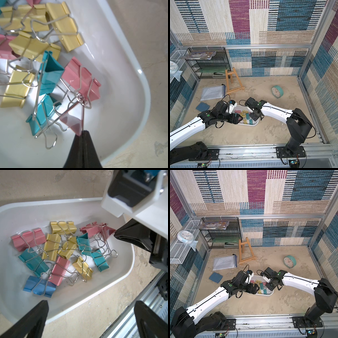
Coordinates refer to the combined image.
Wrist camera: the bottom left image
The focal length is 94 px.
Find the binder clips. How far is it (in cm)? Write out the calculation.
Location: (55, 251)
Edges: (48, 259), (55, 233)
Apparent size = sqrt((55 - 48)**2 + (259 - 233)**2) = 27 px
Real size ~ 5.0 cm
Depth = focal length * real size / apparent size = 94 * 5.0 / 27 = 17.4 cm
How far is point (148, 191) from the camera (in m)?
0.061
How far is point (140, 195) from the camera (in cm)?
6.5
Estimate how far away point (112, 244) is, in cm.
26.3
